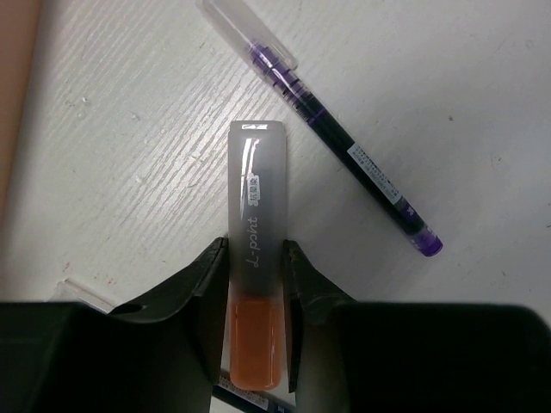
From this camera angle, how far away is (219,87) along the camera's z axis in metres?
0.14

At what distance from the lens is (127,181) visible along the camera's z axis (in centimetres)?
14.9

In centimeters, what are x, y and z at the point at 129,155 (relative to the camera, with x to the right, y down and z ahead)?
(-6.1, -2.4, 14.7)

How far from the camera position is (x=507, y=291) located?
151 mm

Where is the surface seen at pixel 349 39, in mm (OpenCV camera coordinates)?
(33, -69, 136)

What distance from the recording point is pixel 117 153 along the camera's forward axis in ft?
0.48

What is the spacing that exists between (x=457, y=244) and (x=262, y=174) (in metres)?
0.09

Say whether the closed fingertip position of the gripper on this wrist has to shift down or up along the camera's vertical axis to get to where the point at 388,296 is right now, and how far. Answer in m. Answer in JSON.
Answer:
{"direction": "down", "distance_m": 0.023}

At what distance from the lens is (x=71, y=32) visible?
14.0 centimetres

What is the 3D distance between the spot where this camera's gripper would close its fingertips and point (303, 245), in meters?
0.02

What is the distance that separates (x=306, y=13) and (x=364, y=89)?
39 millimetres

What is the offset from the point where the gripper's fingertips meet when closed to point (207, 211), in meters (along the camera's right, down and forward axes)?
(-0.022, -0.016, 0.000)

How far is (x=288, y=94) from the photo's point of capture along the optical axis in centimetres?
13.7

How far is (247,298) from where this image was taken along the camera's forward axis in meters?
0.14

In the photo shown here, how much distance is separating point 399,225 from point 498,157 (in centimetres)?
5.1

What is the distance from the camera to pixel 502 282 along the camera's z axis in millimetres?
150

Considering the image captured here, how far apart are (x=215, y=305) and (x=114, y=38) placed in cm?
11.7

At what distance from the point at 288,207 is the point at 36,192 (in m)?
0.11

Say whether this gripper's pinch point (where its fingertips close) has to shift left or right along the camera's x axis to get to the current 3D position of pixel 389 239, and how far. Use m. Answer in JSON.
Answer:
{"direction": "right", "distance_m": 0.059}

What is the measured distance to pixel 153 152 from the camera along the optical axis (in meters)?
0.15

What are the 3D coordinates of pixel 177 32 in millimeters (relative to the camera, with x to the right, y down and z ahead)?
(-38, -73, 138)

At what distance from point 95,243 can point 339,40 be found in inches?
5.44
